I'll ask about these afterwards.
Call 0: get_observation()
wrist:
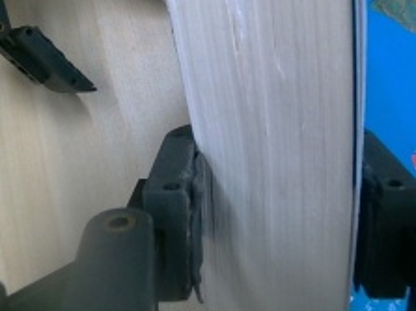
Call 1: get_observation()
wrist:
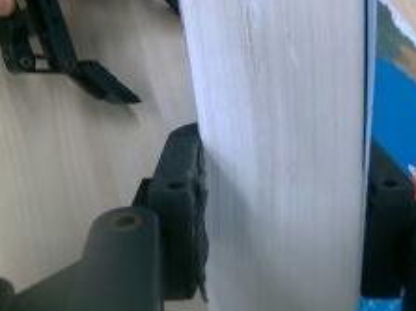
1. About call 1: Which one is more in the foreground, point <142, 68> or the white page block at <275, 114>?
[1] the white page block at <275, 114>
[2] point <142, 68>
1
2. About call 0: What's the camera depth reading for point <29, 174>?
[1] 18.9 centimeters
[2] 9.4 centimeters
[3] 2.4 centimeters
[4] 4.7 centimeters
1
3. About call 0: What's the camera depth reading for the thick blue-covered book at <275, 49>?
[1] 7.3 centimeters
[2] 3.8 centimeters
1
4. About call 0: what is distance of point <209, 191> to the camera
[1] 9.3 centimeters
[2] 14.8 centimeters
1
